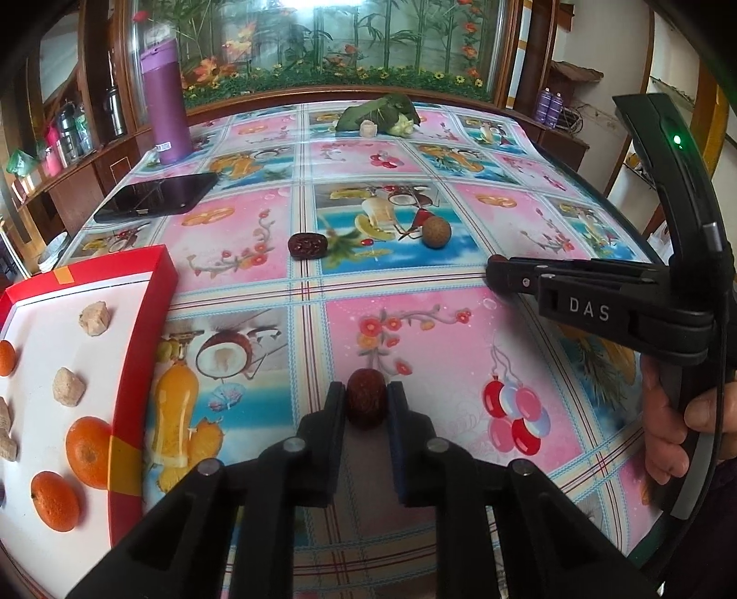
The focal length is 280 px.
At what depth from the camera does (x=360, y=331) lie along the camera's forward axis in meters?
0.151

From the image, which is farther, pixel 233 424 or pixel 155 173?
pixel 155 173

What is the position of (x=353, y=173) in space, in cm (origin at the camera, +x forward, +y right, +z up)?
(26.9, -1.1, 15.0)

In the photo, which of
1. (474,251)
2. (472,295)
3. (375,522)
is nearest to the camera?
(375,522)

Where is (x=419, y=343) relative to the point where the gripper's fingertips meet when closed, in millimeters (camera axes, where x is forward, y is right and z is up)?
(18, 30, 21)

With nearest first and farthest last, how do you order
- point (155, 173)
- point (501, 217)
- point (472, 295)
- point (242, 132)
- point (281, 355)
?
point (281, 355)
point (472, 295)
point (501, 217)
point (155, 173)
point (242, 132)

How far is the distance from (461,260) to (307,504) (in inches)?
7.10

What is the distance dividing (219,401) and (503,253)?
0.724 ft

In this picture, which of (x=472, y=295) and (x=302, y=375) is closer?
(x=302, y=375)

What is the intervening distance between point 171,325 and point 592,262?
0.268 meters

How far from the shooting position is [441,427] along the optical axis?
0.120 metres

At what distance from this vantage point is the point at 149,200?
0.224 meters

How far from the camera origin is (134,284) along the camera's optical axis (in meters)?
0.156

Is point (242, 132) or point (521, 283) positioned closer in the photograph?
point (521, 283)

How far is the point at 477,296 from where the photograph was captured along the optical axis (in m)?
0.173

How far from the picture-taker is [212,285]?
0.549 ft

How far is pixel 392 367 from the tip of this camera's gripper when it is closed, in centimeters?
1.9

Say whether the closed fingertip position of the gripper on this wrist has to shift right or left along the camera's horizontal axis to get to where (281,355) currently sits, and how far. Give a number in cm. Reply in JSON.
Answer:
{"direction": "left", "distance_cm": 4.2}

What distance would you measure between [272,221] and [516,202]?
0.835 ft

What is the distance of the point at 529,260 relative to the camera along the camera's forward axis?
0.548 feet

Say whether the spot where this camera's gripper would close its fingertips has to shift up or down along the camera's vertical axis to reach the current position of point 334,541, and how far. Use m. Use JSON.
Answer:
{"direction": "down", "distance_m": 0.054}

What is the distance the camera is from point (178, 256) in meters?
0.185

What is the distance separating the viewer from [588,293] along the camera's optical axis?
8.1 centimetres

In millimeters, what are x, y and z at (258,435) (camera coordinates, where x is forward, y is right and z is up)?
(113, -48, -53)

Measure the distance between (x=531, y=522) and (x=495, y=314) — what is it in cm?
13.7

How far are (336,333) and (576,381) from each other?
15.0 centimetres

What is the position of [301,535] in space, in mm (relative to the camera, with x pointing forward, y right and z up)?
(87, -25, -87)
